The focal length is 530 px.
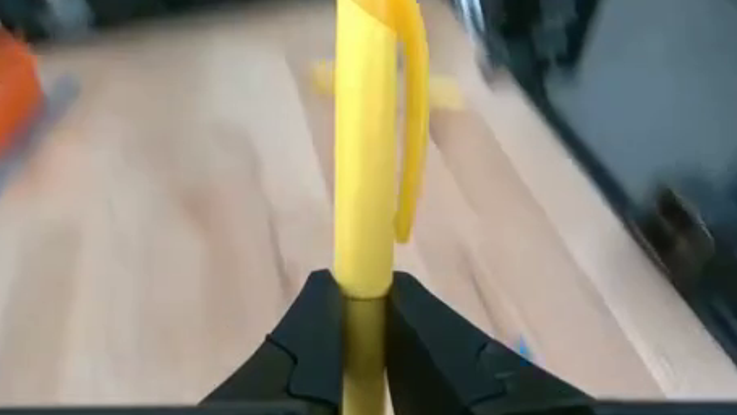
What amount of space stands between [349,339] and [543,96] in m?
0.432

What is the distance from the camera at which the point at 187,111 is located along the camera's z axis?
1.566ft

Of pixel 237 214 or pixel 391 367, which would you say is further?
pixel 237 214

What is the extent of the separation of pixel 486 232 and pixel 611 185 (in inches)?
4.14

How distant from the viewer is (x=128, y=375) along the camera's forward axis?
11.81 inches

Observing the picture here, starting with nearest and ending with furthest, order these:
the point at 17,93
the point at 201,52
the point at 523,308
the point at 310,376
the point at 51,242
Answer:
the point at 310,376, the point at 523,308, the point at 51,242, the point at 17,93, the point at 201,52

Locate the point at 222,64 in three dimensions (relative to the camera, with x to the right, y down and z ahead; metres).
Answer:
(-0.151, -0.148, 0.530)

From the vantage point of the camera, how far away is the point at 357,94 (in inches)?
3.45

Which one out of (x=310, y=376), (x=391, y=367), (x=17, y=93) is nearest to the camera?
(x=310, y=376)

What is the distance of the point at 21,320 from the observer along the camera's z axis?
32.6cm

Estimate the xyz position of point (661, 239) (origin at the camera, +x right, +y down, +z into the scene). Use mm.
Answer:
(188, 20, 358)

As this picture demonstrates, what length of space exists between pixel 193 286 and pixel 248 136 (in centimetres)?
15.6

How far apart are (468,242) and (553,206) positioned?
7.0 centimetres

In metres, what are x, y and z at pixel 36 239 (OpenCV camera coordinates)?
(-0.253, 0.024, 0.374)

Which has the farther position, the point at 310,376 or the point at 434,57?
the point at 434,57

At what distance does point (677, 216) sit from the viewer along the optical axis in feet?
1.183

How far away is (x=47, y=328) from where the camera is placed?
1.056ft

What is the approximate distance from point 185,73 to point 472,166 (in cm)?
30.5

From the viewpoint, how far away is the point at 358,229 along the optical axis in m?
0.093

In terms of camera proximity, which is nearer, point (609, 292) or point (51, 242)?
point (609, 292)

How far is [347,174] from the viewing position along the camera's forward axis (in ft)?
0.302

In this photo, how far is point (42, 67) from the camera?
54.0 centimetres

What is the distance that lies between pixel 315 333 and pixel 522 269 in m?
0.293
